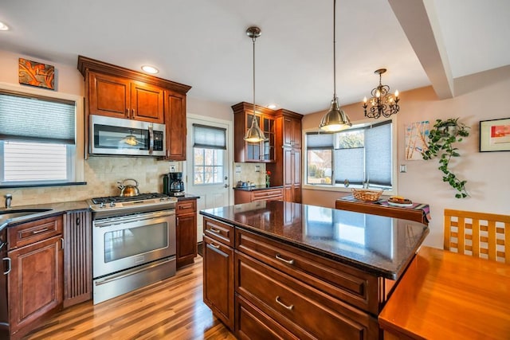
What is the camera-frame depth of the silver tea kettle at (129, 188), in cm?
275.8
